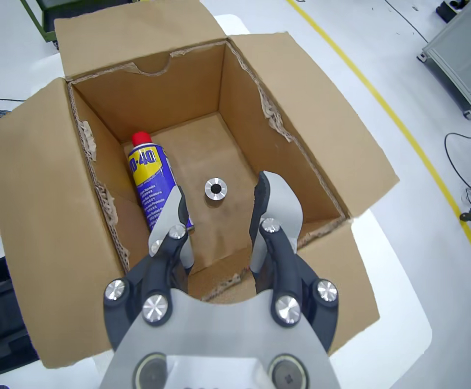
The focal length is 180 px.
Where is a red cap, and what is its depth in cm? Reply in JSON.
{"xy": [141, 138], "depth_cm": 30.3}
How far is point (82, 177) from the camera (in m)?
0.171
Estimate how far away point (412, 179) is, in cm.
121.6
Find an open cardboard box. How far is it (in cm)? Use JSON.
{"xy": [302, 96], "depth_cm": 23.7}
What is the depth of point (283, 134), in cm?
22.6
